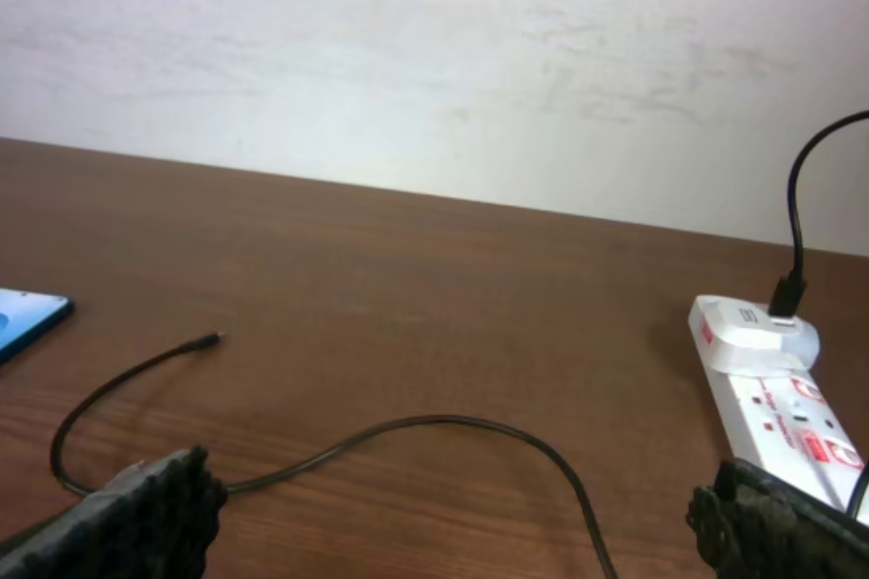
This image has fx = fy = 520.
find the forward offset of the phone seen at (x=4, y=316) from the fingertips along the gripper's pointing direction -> 24.0 centimetres
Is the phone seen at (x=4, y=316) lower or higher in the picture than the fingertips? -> Higher
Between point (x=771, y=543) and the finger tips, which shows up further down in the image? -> Point (x=771, y=543)
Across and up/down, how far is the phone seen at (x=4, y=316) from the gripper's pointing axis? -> Left by 31.7 centimetres, down by 9.3 centimetres
